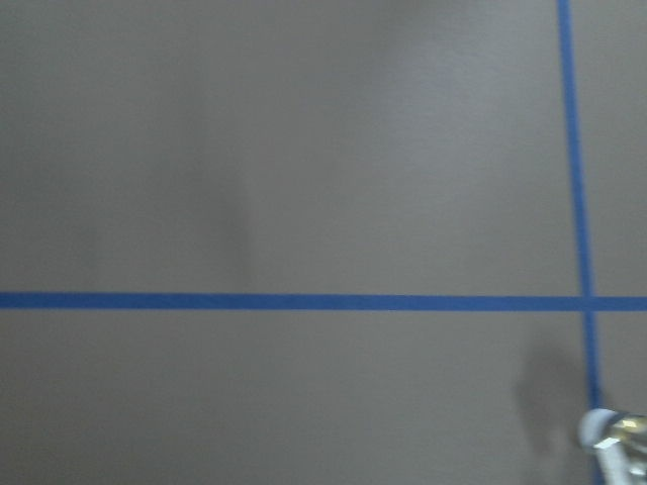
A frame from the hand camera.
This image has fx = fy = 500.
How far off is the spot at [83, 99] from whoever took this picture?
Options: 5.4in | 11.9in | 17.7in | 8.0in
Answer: 11.9in
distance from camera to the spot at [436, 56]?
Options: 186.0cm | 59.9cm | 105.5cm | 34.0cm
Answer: 34.0cm
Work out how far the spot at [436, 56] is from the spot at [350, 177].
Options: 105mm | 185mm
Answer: 105mm
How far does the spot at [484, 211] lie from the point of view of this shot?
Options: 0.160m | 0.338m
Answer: 0.338m
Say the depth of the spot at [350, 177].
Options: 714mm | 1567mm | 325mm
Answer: 325mm
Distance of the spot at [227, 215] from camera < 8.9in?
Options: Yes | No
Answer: No
